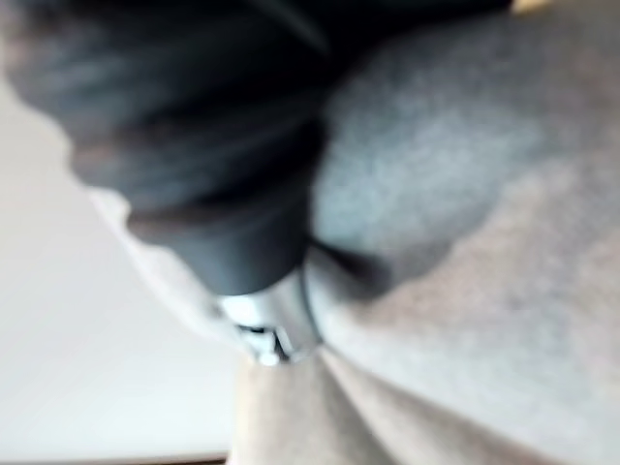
Roughly how far is the spot at pixel (472, 438) from the spot at pixel (467, 157) in the actual scene?
A. 1.4 in B. 0.7 in C. 2.8 in
Answer: C
Along the viewing direction, how far away is the spot at pixel (522, 191)?
A. 1.4 in B. 2.4 in
Answer: B
Is the spot at pixel (384, 361) less than 1 in out from the lens?
A. Yes B. No
Answer: B
What's the depth to the spot at pixel (422, 150)?
A. 2.6 in B. 4.0 in
Answer: A
So how far away from us is the spot at pixel (467, 157) in this picture?
A. 2.5 in B. 1.4 in
Answer: A
How far into the scene is the spot at pixel (491, 300), counting from the camera?
A. 4.6 in B. 2.6 in
Answer: B
